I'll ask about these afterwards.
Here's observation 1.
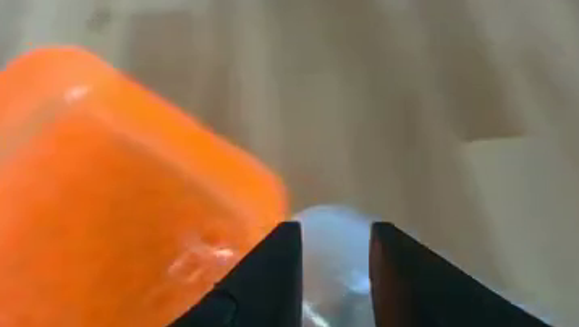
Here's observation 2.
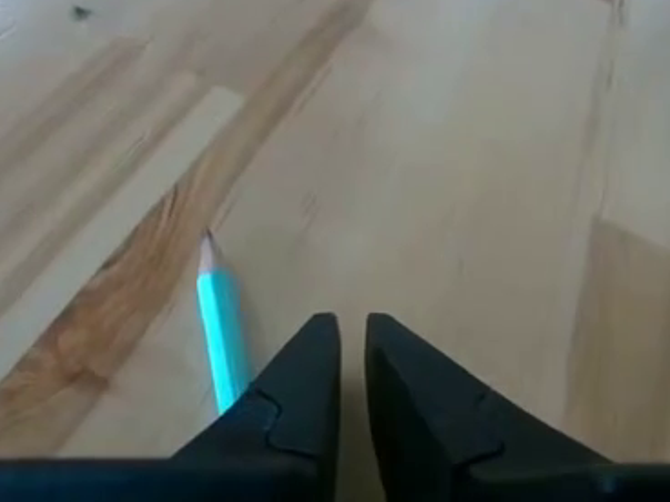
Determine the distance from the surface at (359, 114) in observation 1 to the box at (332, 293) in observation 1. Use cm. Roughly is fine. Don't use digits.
ten centimetres
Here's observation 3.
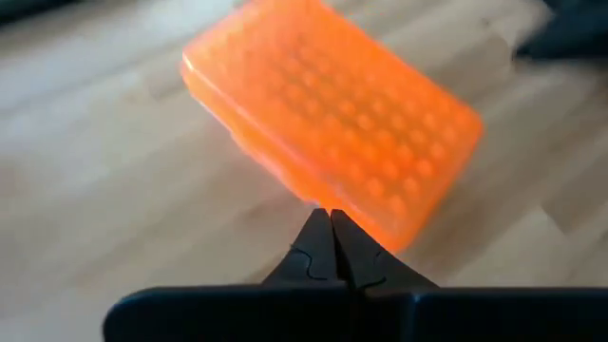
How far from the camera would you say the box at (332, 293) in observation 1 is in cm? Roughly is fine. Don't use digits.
twenty centimetres
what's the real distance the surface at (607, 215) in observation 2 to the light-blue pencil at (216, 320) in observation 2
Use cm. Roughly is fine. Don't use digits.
eleven centimetres
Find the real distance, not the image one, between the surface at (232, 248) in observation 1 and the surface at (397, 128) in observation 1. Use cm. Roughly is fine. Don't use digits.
ten centimetres
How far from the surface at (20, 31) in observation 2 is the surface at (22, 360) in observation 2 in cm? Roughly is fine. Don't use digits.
nine centimetres
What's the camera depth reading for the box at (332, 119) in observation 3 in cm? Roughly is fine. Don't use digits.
twenty-one centimetres
